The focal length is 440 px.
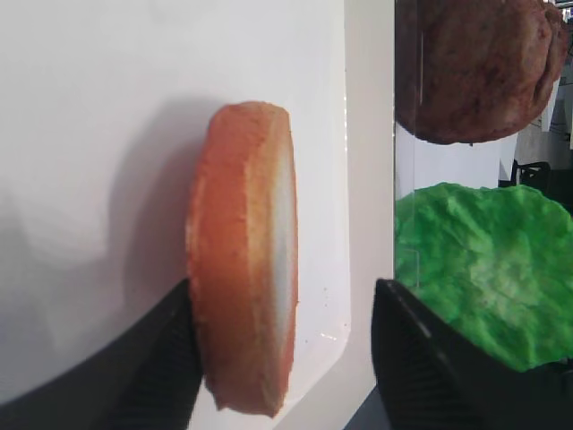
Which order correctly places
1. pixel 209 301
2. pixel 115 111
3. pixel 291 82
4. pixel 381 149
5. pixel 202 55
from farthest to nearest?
pixel 381 149, pixel 291 82, pixel 202 55, pixel 115 111, pixel 209 301

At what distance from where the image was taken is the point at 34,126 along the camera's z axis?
0.114m

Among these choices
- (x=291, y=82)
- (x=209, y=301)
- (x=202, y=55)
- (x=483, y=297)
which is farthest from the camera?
(x=483, y=297)

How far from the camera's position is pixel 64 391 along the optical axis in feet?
0.228

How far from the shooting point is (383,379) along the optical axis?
111 millimetres

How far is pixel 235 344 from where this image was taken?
103 mm

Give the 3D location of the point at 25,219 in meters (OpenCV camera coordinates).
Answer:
(-0.067, 0.006, 0.114)

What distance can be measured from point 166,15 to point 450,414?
0.135m

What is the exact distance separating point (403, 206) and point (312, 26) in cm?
11.2

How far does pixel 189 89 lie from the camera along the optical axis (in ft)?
0.502

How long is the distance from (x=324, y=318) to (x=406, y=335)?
15.1 centimetres

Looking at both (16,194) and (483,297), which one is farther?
(483,297)

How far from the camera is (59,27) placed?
117 mm

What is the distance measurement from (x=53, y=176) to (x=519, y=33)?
20.2 centimetres

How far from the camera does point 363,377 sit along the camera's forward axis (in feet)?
0.826

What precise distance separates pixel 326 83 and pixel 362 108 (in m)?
0.028

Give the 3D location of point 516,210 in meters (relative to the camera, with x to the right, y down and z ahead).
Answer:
(0.131, 0.009, 0.253)

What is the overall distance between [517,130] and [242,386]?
0.202 meters

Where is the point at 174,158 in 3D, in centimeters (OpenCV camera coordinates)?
(-3.9, -1.3, 15.1)

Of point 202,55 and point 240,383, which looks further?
point 202,55

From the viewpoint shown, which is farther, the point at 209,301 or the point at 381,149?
the point at 381,149

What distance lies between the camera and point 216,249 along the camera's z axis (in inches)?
3.91

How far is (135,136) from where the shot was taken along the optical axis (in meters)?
0.138
